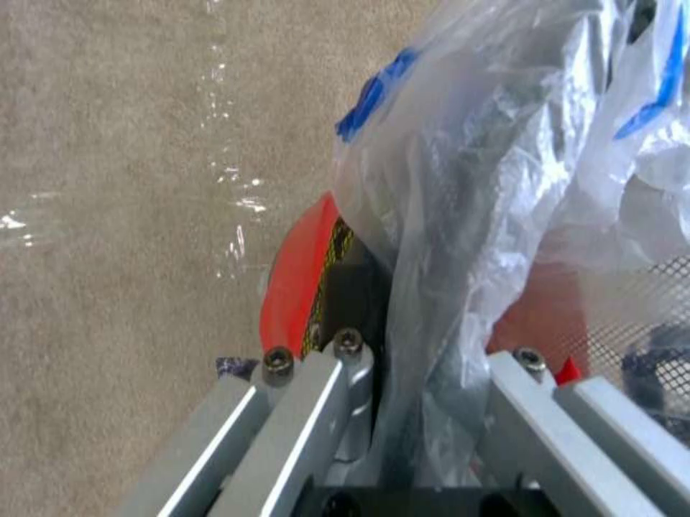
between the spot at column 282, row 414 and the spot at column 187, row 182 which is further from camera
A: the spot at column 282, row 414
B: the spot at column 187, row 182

B

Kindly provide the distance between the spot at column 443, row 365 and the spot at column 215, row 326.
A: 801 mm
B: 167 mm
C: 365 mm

C

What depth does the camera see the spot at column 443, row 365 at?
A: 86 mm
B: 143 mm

A

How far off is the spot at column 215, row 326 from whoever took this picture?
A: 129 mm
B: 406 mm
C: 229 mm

B

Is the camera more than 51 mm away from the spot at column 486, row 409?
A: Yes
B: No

A

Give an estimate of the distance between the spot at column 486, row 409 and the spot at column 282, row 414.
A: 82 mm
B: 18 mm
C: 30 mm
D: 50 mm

D

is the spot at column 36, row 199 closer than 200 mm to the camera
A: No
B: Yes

A

